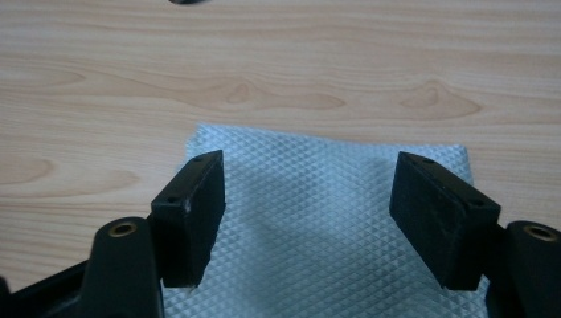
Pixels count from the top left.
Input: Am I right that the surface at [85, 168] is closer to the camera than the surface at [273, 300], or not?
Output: no
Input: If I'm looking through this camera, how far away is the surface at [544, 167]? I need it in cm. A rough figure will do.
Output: It's 12 cm away.
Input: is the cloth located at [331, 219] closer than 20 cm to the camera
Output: yes
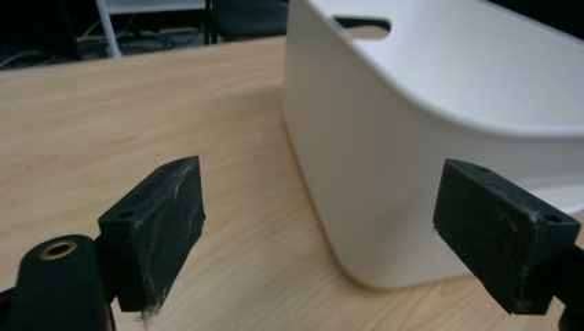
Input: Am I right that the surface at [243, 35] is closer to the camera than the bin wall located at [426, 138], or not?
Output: no
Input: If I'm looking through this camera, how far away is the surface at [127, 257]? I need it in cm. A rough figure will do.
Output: It's 6 cm away.
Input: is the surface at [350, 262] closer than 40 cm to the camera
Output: yes
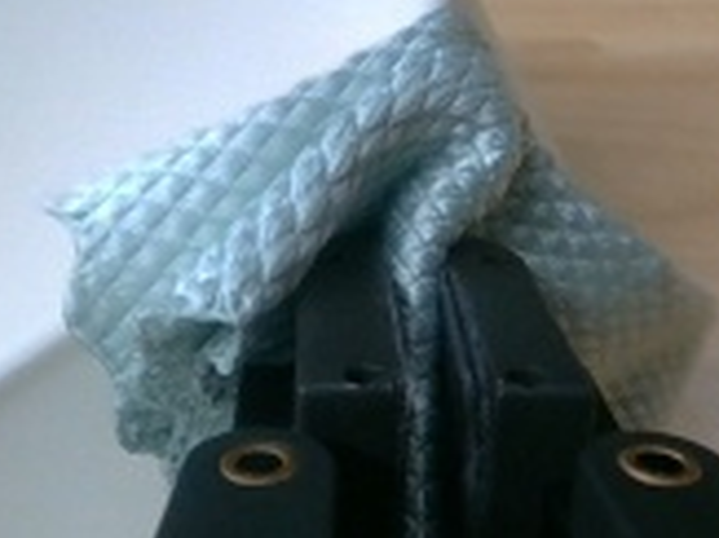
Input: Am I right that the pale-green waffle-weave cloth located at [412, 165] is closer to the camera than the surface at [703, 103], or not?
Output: yes
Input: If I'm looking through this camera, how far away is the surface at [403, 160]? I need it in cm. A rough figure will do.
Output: It's 10 cm away.
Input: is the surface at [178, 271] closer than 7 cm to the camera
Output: no
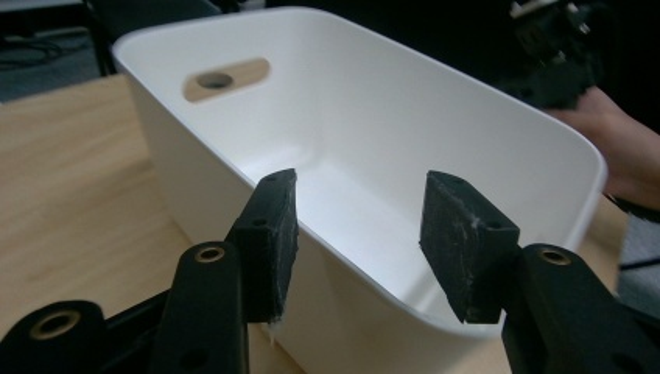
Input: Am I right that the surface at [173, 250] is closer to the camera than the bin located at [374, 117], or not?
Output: yes
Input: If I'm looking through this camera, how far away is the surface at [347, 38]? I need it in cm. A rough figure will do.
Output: It's 30 cm away.
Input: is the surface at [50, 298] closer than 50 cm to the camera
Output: yes
